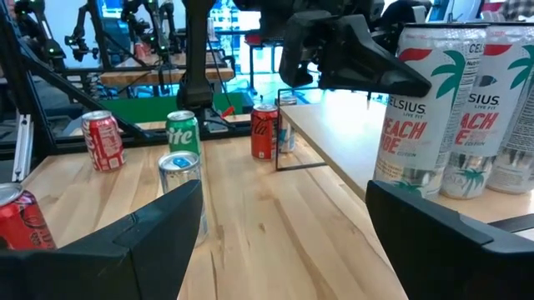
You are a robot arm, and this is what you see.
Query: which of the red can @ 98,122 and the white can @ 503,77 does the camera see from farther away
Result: the red can
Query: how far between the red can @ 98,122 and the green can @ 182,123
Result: 0.17 metres
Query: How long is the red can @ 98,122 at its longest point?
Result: 0.13 metres
